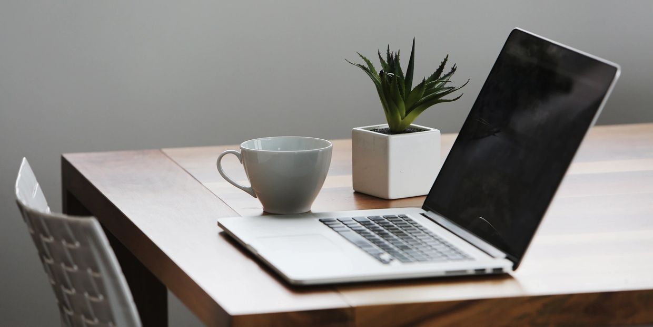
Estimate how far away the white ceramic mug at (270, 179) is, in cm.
211.4
